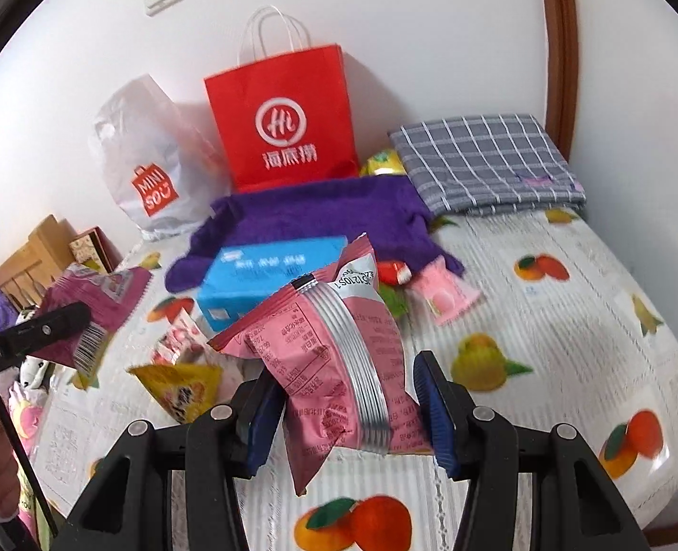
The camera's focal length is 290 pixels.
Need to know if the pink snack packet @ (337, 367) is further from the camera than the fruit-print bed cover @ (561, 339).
No
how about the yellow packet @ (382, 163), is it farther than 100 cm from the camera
No
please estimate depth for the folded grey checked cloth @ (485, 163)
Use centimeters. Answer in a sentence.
From the lens, the folded grey checked cloth @ (485, 163) is about 45.3 cm away.
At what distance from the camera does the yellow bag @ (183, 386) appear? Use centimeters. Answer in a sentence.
Relative to the camera, the yellow bag @ (183, 386) sits at a depth of 22.0 cm.
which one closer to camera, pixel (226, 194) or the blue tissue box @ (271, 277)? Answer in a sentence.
Looking at pixel (226, 194) and the blue tissue box @ (271, 277), the camera sits closer to the blue tissue box @ (271, 277).
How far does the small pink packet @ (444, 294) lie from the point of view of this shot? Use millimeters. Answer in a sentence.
Along the camera's viewing axis, the small pink packet @ (444, 294) is 281 mm out.
